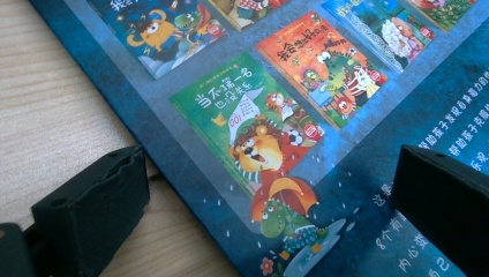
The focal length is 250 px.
[INFO] the book @ (324, 66) breadth (cm): 5
[INFO] depth to the book @ (324, 66) (cm): 11
